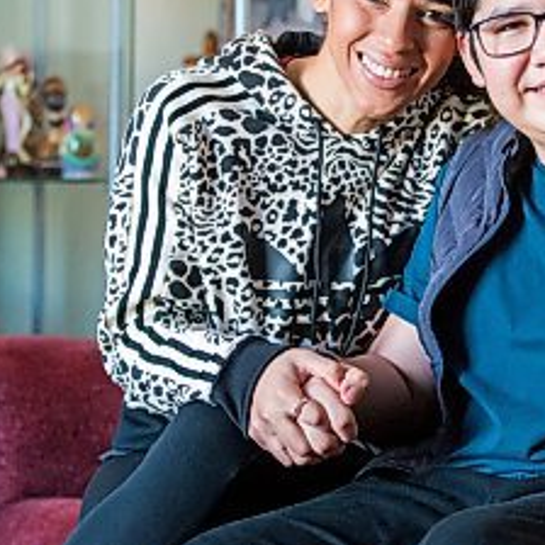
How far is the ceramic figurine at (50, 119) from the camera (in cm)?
363.5
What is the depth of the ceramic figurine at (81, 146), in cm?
360.4
